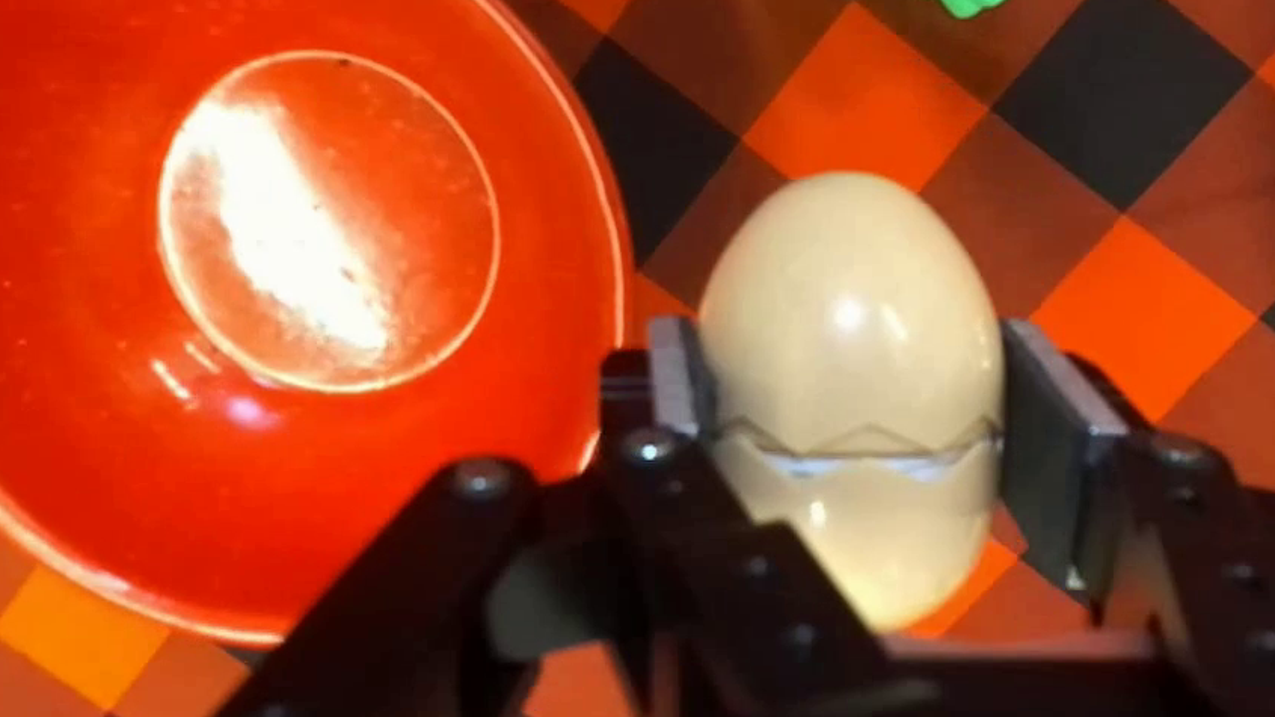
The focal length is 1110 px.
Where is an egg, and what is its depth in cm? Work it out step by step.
Position in the image: (853, 366)
Edges: (719, 421), (1000, 385)
Span in pixels = √((1000 − 719)² + (421 − 385)²) = 283 px
Physical span ≈ 3.9 cm
Depth = focal length × physical span ÷ span in pixels = 1110 × 3.9 ÷ 283 = 15.3 cm
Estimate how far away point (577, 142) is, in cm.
20.9
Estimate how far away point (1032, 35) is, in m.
0.25
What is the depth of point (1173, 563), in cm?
10.0
